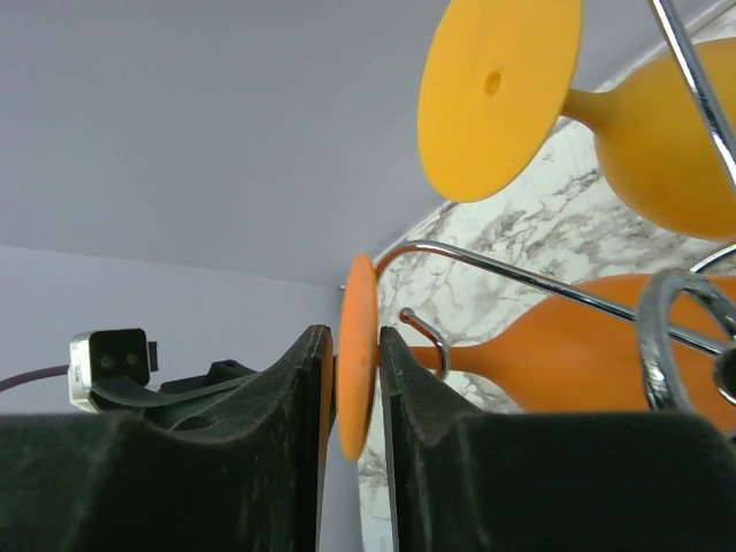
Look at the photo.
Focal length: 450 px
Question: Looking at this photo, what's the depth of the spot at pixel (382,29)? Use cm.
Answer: Approximately 40.4 centimetres

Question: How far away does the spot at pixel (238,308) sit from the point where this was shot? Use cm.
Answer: Approximately 83.8 centimetres

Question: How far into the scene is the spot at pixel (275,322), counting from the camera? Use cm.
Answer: Approximately 86.5 centimetres

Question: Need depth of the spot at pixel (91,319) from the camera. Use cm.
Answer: Approximately 69.9 centimetres

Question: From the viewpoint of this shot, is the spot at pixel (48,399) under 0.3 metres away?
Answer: No

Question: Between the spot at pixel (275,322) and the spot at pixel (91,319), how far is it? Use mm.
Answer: Approximately 305 millimetres

